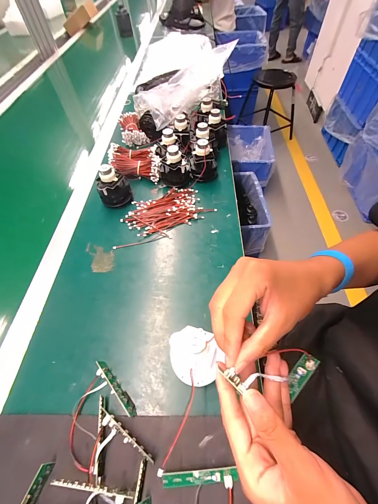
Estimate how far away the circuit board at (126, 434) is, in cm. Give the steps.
Edges: (102, 419), (153, 459)
Physical span ≈ 7.6 cm
Span in the image = √((153 − 102)² + (459 − 419)²) = 65 px
Focal length ≈ 230 px
Distance from the camera = focal length × physical span / span in the image = 230 × 7.6 / 65 = 26.9 cm
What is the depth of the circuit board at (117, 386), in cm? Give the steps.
Edges: (98, 360), (135, 416)
Physical span ≈ 8.8 cm
Span in the image = √((135 − 98)² + (416 − 360)²) = 67 px
Distance from the camera = focal length × physical span / span in the image = 230 × 8.8 / 67 = 30.2 cm
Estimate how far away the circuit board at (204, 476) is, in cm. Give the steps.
Edges: (161, 480), (238, 474)
Physical span ≈ 8.2 cm
Span in the image = √((238 − 161)² + (480 − 474)²) = 77 px
Distance from the camera = focal length × physical span / span in the image = 230 × 8.2 / 77 = 24.5 cm
